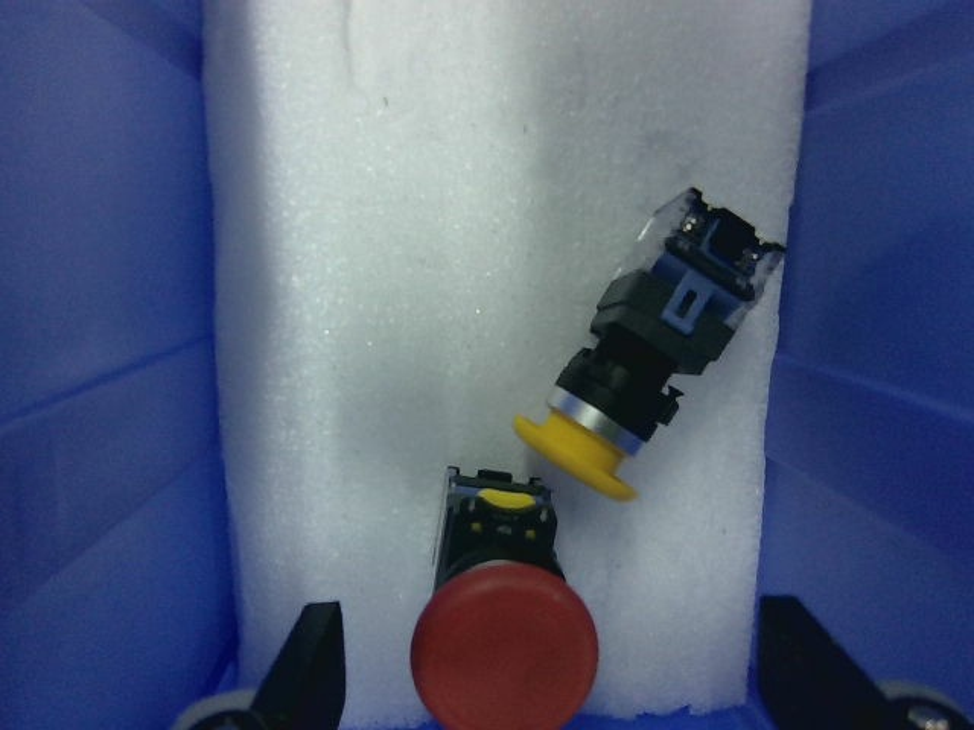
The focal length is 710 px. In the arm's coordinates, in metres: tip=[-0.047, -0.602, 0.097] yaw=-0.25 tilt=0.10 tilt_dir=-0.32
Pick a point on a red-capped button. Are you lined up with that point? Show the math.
Red-capped button: pixel (506, 642)
Spot straight below the gripper: (545, 620)
Error right in the image ≈ -0.012 m
Error up in the image ≈ 0.005 m (as if seen from straight overhead; perspective puts the point's pixel below the landing spot)
Image right, in the arm's axes = (cos(yaw), sin(yaw)) = (cos(-0.25), sin(-0.25)) = (0.969, -0.247)
Image up, in the arm's axes = (-sin(yaw), cos(yaw)) = (0.247, 0.969)
Move = error right * image right + error up * image up = -0.012 * (0.969, -0.247) + 0.005 * (0.247, 0.969) = (-0.010, 0.008) m
Target = tip + move = (-0.047, -0.602) + (-0.010, 0.008) = (-0.057, -0.594) m
Length of the move = sqrt((-0.010)^2 + 0.008^2) = 0.013 m
Lined up (within 0.02 m)? 0.013 < 0.02, so yes
